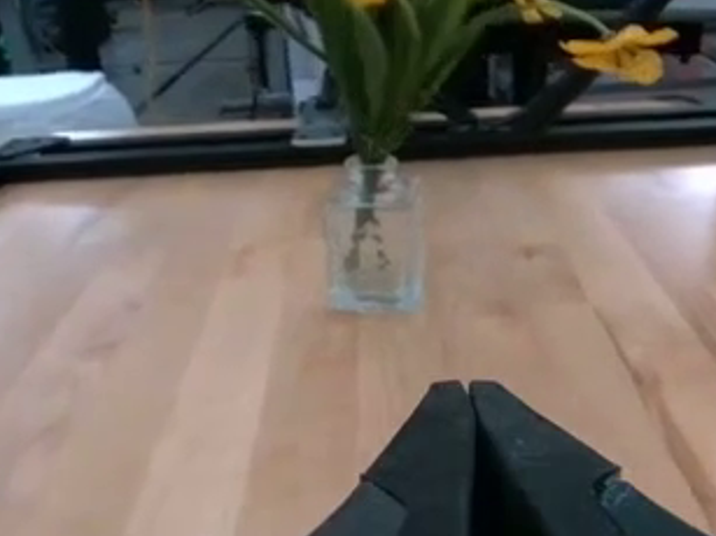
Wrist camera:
**What's the depth of the spot at (612, 259) in this frame?**
506 mm

**What's the depth of the spot at (176, 134) in this frame?**
818 mm

**What's the depth of the spot at (129, 143) in this frame?**
794 mm

**What's the depth of the spot at (607, 520) in this frame?**
65 mm

**What's the depth of the spot at (553, 278) in this frame?**
487 mm

**What's the depth of the spot at (521, 369) in this frame?**
398 mm

**Estimate the real-world distance between the spot at (521, 369) and the spot at (612, 259).**
150 mm

